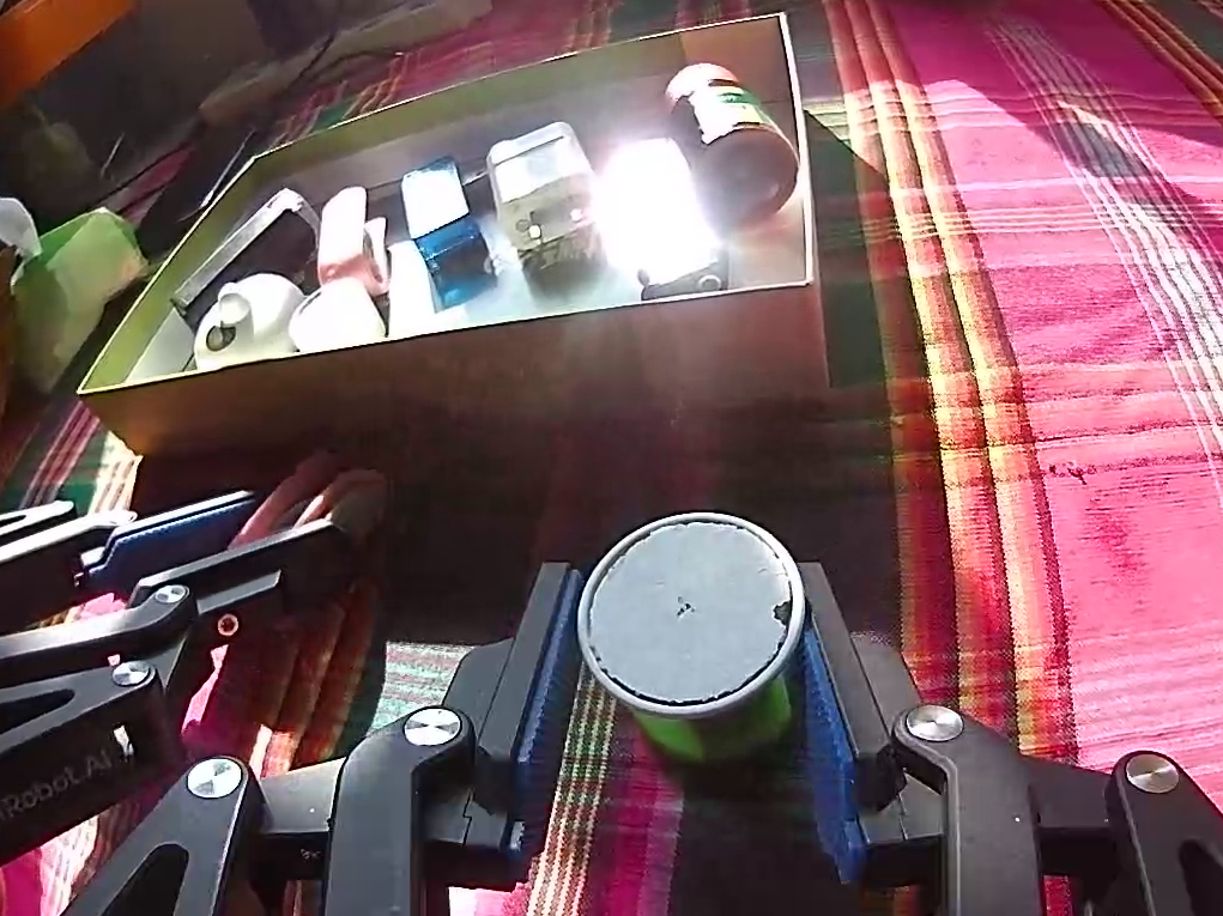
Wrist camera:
Input: Grasp planning: width of the grey lid?
1. 3.2 centimetres 2. 1.6 centimetres 3. 0.8 centimetres 4. 0.4 centimetres
Output: 1
Input: What's the straight distance from the plaid cloth at 1187,447 over to the grey lid at 694,610?
1. 5.4 centimetres 2. 22.7 centimetres 3. 46.5 centimetres 4. 11.0 centimetres
Output: 4
Input: Report the depth value at the grey lid.
1. 4.2 centimetres 2. 6.6 centimetres 3. 10.4 centimetres 4. 16.3 centimetres
Output: 3
Input: How far away does the plaid cloth sit from the point where this was shot?
1. 12.8 centimetres 2. 1.4 centimetres 3. 6.1 centimetres 4. 2.9 centimetres
Output: 1
